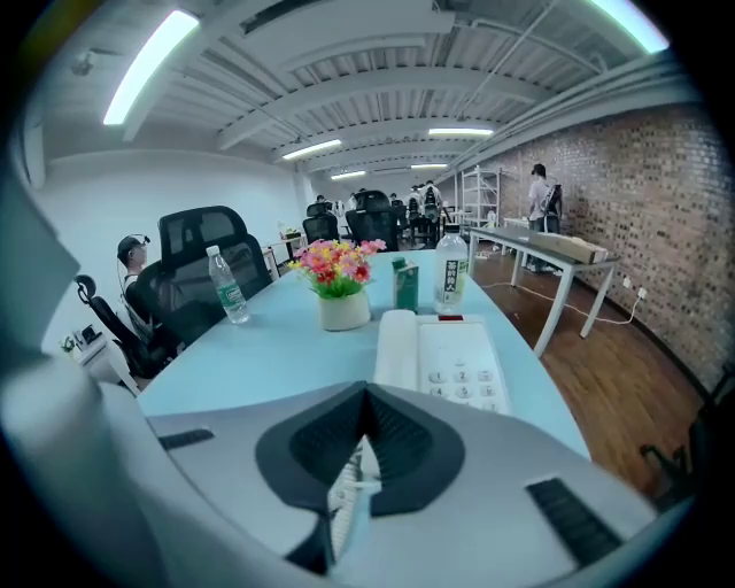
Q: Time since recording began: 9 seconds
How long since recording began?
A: 9 seconds
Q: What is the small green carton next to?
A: The green carton is next to a clear bottle with a pale label.
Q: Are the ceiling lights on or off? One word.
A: On
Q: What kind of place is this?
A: It is an office-like room with desks, mesh chairs and a brick wall.
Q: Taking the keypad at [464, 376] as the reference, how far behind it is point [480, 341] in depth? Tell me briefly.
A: 0.03 m farther.
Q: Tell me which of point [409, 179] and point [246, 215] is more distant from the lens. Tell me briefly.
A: Point [409, 179], I'd say.
